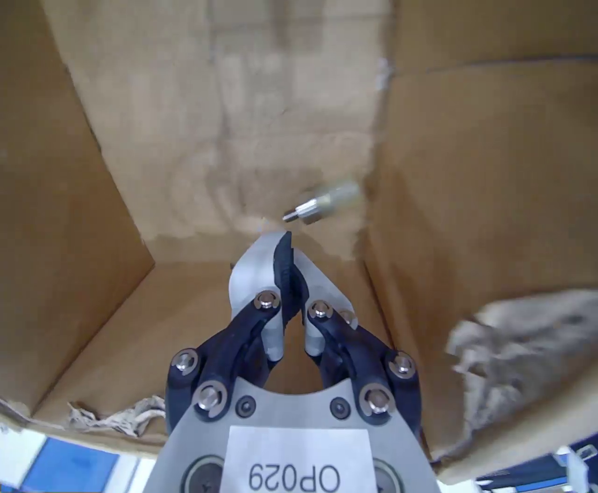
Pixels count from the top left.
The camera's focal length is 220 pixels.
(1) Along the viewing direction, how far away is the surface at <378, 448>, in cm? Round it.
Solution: 7 cm from the camera.
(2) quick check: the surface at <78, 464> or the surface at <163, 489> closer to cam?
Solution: Closer: the surface at <163, 489>
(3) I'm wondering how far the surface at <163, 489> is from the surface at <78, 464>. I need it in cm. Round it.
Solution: approx 417 cm
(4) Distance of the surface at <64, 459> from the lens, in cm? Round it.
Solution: Roughly 219 cm from the viewpoint.
